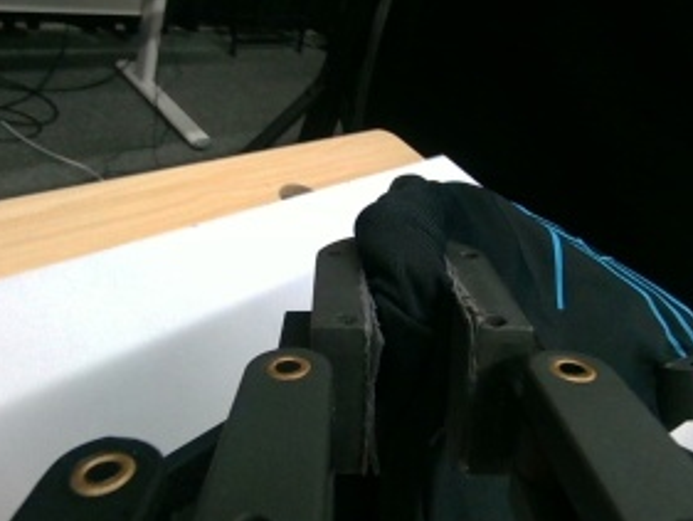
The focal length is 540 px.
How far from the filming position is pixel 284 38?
2.634 metres

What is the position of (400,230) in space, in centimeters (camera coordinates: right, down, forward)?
(1.0, -0.6, 10.2)

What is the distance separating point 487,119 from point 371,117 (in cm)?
35.8

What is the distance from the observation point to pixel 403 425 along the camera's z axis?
0.092 meters

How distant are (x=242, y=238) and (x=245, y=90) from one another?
71.03 inches

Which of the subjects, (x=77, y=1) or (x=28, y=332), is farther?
(x=77, y=1)

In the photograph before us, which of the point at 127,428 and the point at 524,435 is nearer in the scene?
the point at 524,435

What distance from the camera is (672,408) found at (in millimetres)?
203

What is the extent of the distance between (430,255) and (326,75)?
1638 millimetres

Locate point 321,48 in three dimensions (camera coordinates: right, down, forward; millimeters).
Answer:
(-126, -1092, 2732)

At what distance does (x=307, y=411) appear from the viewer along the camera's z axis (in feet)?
0.208

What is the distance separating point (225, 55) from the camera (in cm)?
226.8

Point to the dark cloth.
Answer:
[516,287]

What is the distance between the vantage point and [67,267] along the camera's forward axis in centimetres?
38.2

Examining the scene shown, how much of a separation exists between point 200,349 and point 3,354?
0.384 ft

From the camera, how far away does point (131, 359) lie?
1.149 ft

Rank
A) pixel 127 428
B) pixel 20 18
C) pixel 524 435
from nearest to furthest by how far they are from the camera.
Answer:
pixel 524 435, pixel 127 428, pixel 20 18

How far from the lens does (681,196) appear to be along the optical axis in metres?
1.170
